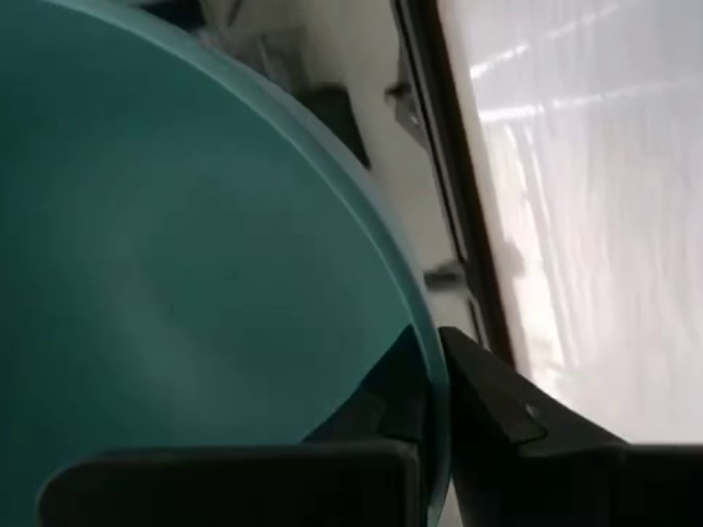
From the lens, pixel (x=503, y=147) is about 281 millimeters away.
From the lens, pixel (x=207, y=154) is about 115 millimeters away.
From the lens, pixel (x=12, y=486) is about 147 millimeters away.
